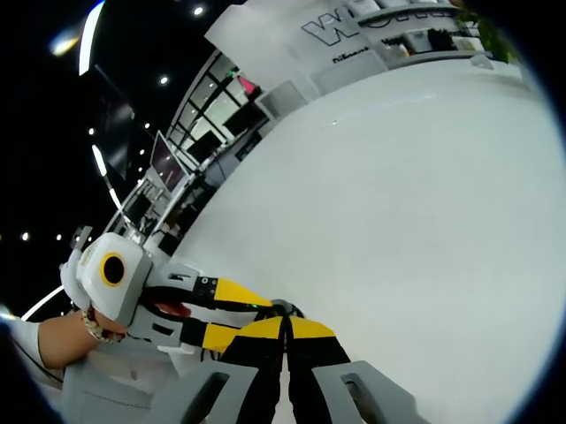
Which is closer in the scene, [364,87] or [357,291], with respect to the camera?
[357,291]

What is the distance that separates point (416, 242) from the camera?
11.9 centimetres

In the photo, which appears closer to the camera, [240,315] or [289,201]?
[240,315]

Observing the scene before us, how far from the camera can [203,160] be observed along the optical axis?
242.9 centimetres

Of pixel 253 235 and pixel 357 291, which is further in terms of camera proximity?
pixel 253 235

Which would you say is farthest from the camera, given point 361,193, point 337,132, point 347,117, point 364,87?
point 364,87

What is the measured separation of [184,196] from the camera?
64.9 centimetres

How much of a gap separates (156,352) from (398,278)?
390 millimetres

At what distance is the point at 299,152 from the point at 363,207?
0.270 m

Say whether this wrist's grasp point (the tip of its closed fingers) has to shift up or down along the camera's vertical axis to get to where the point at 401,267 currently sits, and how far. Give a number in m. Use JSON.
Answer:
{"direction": "up", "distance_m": 0.031}

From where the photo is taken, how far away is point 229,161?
2.035m

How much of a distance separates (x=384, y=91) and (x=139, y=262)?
639 millimetres

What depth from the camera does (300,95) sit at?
1426 mm

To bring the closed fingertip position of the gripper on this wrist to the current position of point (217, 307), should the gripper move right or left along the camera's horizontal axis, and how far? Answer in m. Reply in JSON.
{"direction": "left", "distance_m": 0.062}

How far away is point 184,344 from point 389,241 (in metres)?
0.185

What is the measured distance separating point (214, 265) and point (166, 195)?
4597mm

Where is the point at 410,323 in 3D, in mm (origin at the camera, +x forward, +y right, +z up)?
(86, 79, -62)

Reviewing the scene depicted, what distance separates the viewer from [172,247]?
123.73 inches

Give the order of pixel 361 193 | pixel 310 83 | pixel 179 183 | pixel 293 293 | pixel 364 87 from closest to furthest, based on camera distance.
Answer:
pixel 293 293, pixel 361 193, pixel 364 87, pixel 179 183, pixel 310 83

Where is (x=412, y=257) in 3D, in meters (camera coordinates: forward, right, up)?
(0.114, 0.094, -0.024)

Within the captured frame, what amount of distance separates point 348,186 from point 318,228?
66mm

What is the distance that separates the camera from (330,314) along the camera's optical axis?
12.8 cm

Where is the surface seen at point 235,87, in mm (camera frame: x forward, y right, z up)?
(2686, -914, 2553)

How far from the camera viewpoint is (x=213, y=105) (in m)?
3.068

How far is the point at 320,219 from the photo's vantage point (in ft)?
0.681

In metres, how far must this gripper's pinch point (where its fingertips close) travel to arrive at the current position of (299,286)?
0.041

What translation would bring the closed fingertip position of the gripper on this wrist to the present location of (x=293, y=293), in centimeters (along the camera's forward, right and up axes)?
(3.9, 0.3, -0.1)
